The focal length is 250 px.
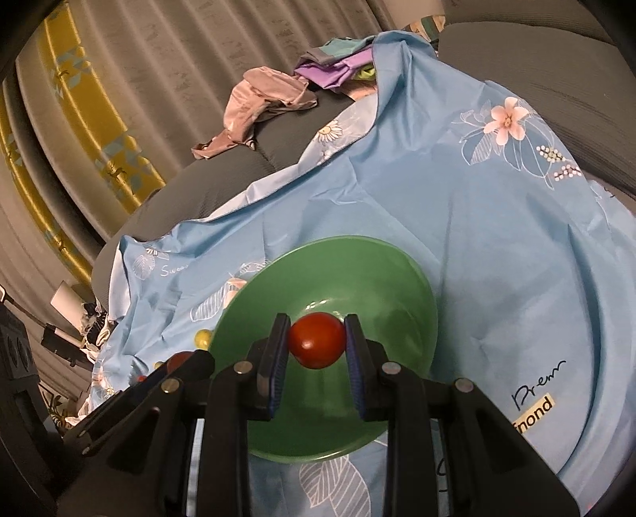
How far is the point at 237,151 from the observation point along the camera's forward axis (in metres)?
0.562

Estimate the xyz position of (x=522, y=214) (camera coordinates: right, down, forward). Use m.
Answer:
(0.272, -0.061, 0.238)

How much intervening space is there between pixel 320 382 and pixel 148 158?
112.3 centimetres

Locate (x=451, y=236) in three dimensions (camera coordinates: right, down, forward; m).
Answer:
(0.157, -0.029, 0.260)

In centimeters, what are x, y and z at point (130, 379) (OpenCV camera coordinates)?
(-35.2, 22.2, 31.1)

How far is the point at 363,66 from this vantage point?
0.431 m

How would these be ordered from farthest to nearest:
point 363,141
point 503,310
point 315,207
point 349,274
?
point 363,141, point 315,207, point 349,274, point 503,310

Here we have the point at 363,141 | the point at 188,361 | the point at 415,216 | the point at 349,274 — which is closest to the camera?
the point at 188,361

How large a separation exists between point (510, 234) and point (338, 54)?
522mm

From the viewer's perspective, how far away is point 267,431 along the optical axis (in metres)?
0.165

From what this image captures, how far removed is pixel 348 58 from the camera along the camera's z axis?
42.3 centimetres

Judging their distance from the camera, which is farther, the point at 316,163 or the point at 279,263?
the point at 316,163

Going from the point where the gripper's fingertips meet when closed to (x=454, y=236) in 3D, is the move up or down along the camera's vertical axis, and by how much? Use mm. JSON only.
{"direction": "up", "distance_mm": 65}

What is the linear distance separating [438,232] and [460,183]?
0.115 m

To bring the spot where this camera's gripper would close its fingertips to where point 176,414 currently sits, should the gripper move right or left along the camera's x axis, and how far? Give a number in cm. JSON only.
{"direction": "left", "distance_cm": 4.3}

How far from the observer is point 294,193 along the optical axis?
0.547 m

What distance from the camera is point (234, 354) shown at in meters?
0.229

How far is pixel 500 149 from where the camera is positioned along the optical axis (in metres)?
0.318

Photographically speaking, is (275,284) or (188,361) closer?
(188,361)

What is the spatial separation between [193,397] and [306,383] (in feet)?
0.586

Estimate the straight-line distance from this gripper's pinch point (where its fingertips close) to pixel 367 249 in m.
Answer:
0.113

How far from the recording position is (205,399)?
0.206 ft

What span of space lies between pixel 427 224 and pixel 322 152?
12.49 inches

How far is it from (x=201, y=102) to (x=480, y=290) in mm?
1095

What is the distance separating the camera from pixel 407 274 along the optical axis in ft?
0.608

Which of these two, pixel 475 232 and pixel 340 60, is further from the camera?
pixel 340 60

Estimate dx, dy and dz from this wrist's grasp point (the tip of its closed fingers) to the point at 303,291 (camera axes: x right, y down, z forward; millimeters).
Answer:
(-19, -1, 149)
